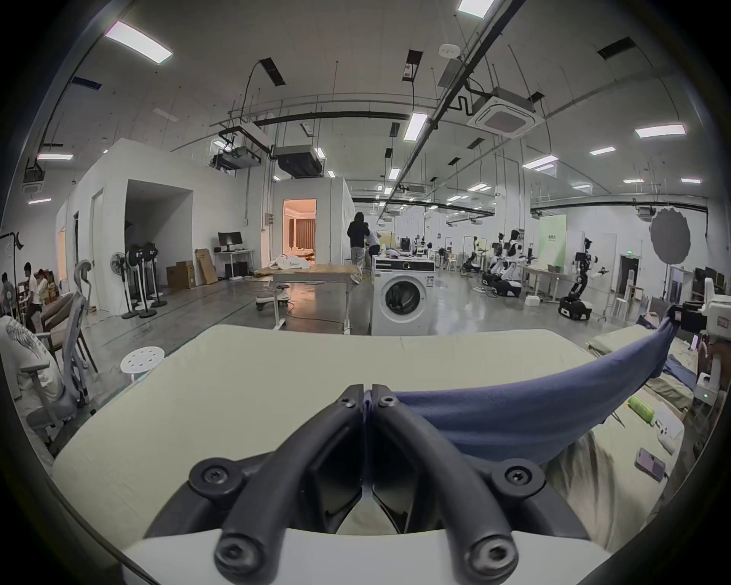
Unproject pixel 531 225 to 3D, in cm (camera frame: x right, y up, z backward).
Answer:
(558.2, 229.0, -568.0)

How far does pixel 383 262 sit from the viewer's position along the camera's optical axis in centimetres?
200.5

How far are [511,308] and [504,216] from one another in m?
4.131

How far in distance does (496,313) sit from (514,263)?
1941 millimetres

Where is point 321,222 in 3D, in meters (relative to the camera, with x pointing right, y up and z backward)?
(-1.445, 2.272, -6.601)

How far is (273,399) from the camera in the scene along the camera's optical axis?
0.538 metres

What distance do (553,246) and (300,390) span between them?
601.2cm

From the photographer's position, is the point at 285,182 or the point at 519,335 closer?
the point at 519,335

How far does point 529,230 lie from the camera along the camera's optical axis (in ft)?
18.770

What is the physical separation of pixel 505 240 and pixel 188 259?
8.192 m

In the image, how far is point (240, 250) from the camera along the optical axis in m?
5.331

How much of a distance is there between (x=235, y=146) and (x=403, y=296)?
625.1 cm

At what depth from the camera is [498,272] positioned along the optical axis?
479.9 centimetres

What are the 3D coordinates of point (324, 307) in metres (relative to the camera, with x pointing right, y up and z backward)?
(-0.639, -0.230, -3.270)

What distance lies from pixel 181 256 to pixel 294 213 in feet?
13.007

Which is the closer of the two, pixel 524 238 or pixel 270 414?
pixel 270 414

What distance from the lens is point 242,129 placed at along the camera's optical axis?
10.744 ft

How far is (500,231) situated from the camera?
6097 mm

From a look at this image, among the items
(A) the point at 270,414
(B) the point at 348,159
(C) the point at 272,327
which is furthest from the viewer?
(B) the point at 348,159

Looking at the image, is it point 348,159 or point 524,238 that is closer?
point 524,238

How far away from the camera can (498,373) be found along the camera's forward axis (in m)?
0.672

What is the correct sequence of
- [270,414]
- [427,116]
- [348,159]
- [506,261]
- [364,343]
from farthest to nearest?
[348,159], [506,261], [427,116], [364,343], [270,414]

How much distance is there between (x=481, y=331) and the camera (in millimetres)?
2484
